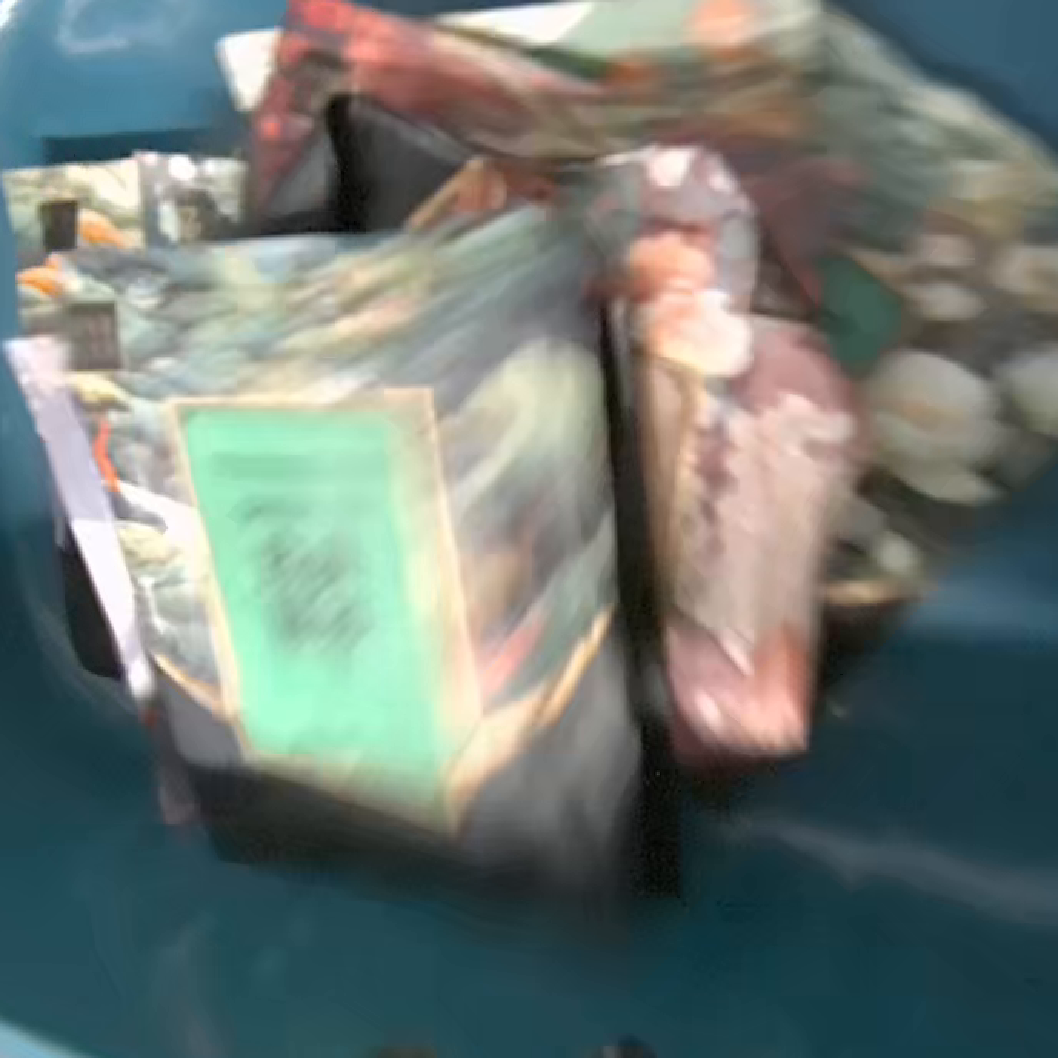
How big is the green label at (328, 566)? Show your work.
Real size ≈ 4.9 cm
Edge pixels: (302, 406), (366, 797)
Size in pixels = sqrt((366 - 302)^2 + (797 - 406)^2) = 396 px
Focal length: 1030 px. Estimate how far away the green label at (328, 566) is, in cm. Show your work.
Distance from the camera = focal length * real size / size in pixels = 1030 * 4.9 / 396 = 12.7 cm
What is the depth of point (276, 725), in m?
0.138
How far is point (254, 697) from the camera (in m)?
0.137
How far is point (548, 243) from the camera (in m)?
0.118
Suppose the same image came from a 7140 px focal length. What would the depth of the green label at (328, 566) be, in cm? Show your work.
Distance from the camera = focal length * real size / size in pixels = 7140 * 4.9 / 396 = 88.3 cm
